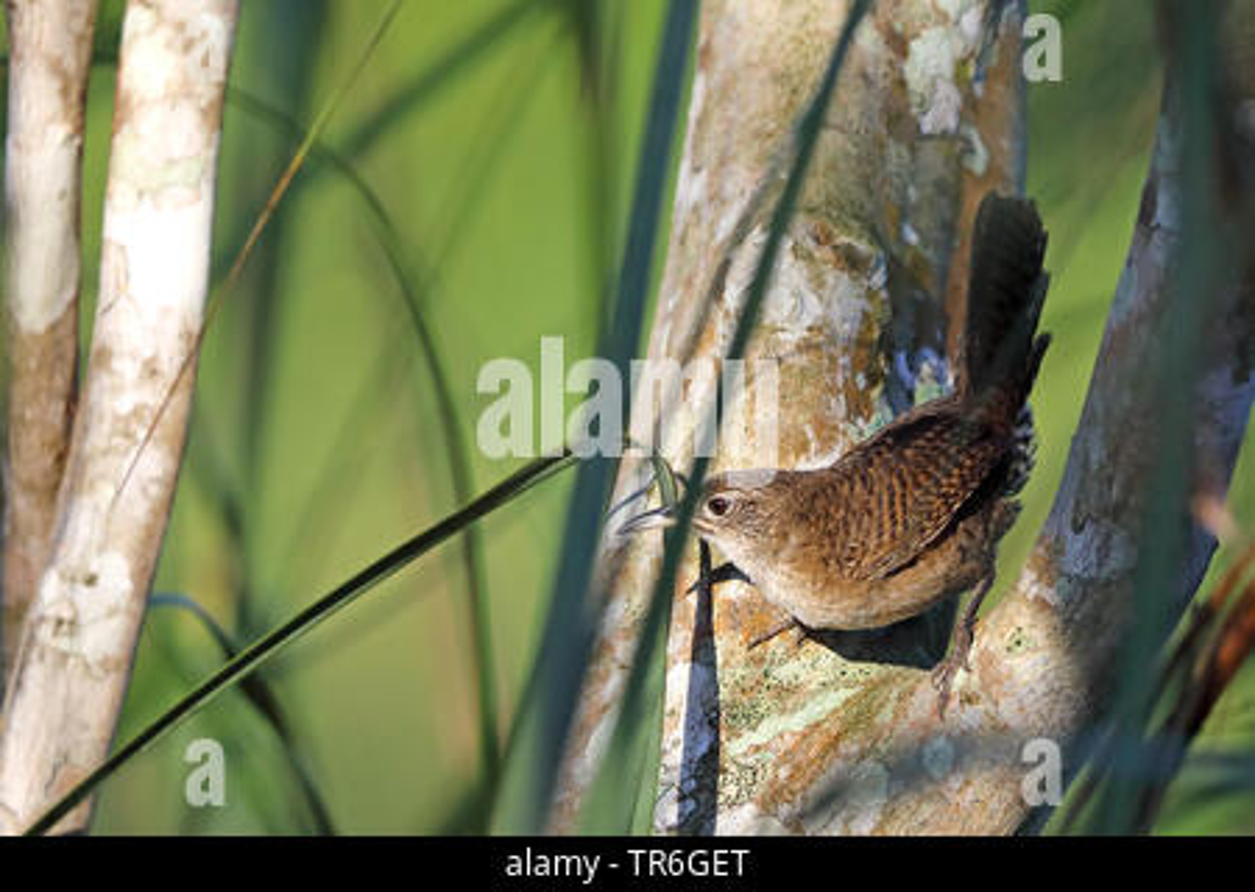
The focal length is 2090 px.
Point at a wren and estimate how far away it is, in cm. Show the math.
Pixel: (902, 472)
Endpoints: (751, 645), (1041, 227)
Span in the image = √((1041 − 751)² + (645 − 227)²) = 509 px
Real span ≈ 12.8 cm
Distance = focal length × real span ÷ span in the image = 2090 × 12.8 ÷ 509 = 52.6 cm
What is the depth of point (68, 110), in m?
0.44
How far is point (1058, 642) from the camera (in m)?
0.43
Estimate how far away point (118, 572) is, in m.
0.42
